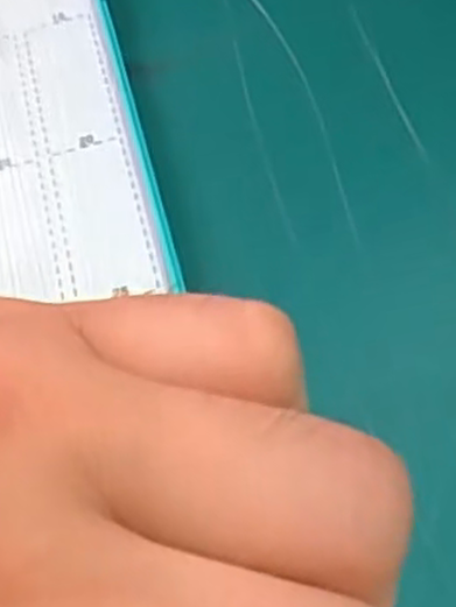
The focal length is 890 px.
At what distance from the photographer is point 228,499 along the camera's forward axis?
9.5 centimetres

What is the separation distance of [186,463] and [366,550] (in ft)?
0.07

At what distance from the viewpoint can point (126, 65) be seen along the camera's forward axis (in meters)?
0.26

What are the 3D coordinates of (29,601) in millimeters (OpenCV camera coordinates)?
(-18, 27, 83)

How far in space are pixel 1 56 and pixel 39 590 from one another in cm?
21.6

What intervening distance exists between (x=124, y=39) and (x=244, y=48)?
38mm

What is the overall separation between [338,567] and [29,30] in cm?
21.6

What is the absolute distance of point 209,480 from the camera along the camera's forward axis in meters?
0.10

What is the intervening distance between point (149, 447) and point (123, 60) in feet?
0.62

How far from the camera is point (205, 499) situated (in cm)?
9.5

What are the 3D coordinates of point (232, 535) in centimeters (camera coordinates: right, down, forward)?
(0.1, 2.4, 9.4)

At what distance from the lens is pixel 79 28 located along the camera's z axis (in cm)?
26.5

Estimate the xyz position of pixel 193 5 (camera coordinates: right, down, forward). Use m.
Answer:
(-0.011, -0.091, 0.265)

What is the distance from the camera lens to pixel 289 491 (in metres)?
0.10

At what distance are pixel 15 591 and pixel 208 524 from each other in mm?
21

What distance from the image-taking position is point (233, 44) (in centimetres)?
25.8

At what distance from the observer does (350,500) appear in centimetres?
9.7

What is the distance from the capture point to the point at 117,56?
263 mm
